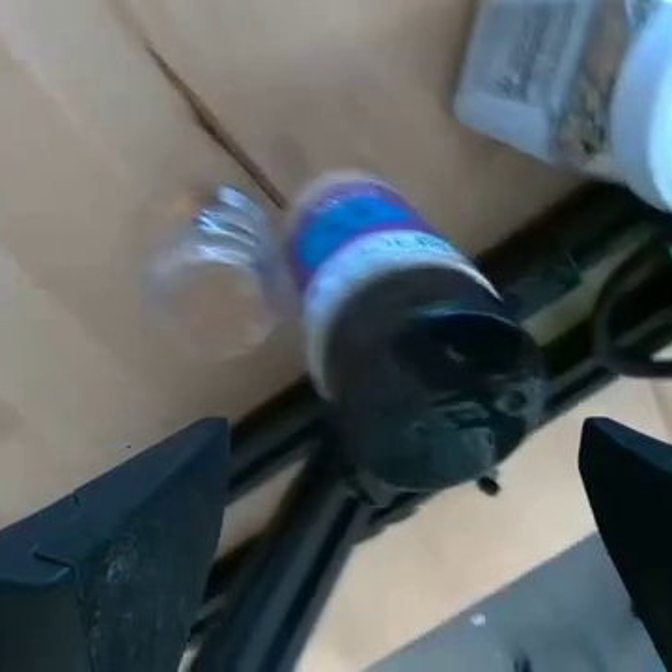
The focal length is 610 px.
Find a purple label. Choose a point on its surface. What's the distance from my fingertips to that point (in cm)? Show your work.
Where the fingertips would meet: pixel (411, 445), depth ≈ 10.9 cm
Purple label: pixel (359, 208), depth ≈ 16.9 cm
Forward = object depth - fingertip depth = 16.9 - 10.9 = 6.0 cm
Right of the fingertips ≈ -0.9 cm
Down from the fingertips ≈ -5.6 cm
Total distance = sqrt(forward^2 + right^2 + down^2) = sqrt(6.0^2 + (-0.9)^2 + (-5.6)^2) = 8.3 cm
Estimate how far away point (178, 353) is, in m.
0.231
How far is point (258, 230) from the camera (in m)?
0.191
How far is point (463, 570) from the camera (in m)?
0.320
